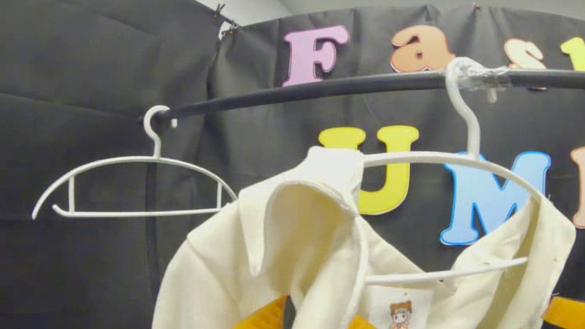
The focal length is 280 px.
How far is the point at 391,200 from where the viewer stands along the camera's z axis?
0.785m

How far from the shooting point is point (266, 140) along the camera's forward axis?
1.044 meters

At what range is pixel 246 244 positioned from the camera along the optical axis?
0.145 meters

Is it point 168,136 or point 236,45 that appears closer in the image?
point 168,136

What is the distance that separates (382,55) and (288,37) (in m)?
0.431

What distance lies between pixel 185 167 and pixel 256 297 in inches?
40.87

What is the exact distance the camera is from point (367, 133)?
88.3 centimetres

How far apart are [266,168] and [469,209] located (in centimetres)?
70.7

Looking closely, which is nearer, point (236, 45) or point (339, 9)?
point (339, 9)

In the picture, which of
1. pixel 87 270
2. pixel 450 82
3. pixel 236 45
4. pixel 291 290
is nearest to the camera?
pixel 291 290

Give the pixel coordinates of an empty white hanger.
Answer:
[133, 184]

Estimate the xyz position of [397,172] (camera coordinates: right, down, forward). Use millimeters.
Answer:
(316, 28, 791)

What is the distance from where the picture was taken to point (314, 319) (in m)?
0.103

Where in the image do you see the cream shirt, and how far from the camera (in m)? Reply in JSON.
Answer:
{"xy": [298, 258], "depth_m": 0.142}

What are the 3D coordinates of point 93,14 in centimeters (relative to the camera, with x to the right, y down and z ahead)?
(-76.7, -64.4, 70.0)

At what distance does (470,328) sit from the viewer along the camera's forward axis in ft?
0.617

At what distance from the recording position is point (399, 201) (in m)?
0.773

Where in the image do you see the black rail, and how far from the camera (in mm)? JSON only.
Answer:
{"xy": [350, 87], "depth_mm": 268}

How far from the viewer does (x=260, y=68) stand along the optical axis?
3.714ft

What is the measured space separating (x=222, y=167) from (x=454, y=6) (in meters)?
1.248
